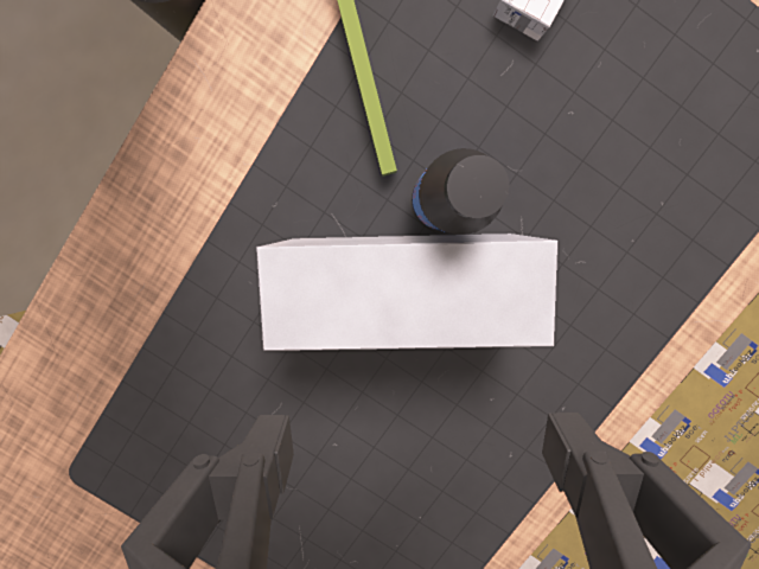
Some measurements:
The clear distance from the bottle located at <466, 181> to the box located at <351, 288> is 0.005 m.
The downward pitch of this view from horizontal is 81°.
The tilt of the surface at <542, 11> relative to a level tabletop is 0°.
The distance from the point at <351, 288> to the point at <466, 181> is 0.098 m.
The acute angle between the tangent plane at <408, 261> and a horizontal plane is 0°.
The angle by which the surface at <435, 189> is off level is 68°.
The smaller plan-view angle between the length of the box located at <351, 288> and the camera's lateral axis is 1°.
